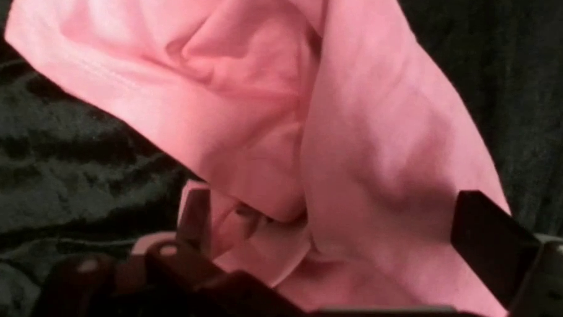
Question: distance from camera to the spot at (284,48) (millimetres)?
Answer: 192

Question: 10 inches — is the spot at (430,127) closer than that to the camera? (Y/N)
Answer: Y

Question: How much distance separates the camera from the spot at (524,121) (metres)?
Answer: 0.235

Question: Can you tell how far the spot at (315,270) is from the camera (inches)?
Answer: 7.6

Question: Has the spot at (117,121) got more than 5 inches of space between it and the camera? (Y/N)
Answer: Y

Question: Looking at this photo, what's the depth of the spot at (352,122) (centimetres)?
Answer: 16.2

